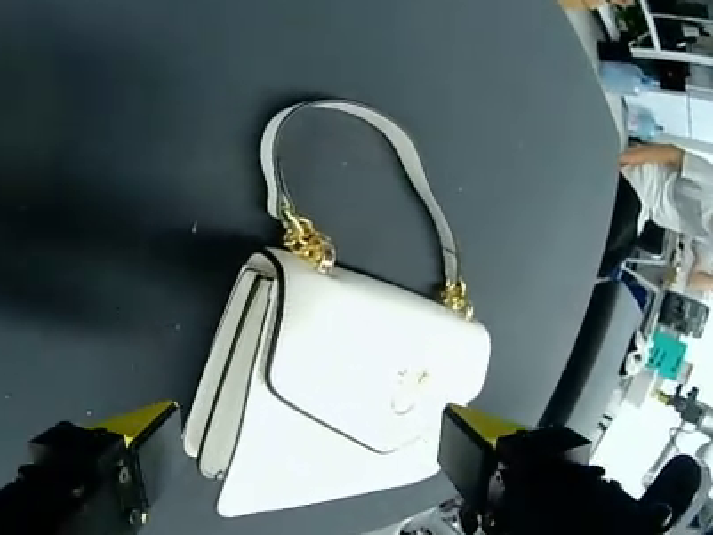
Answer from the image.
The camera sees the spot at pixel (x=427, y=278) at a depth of 287mm.
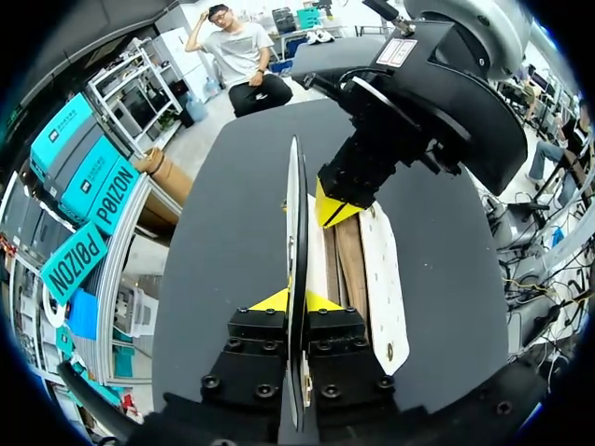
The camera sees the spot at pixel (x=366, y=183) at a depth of 140mm.
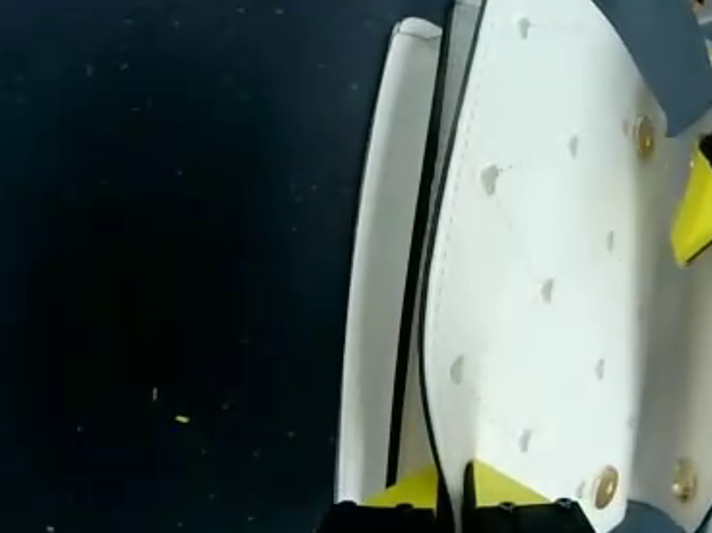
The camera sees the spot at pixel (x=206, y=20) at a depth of 111mm.
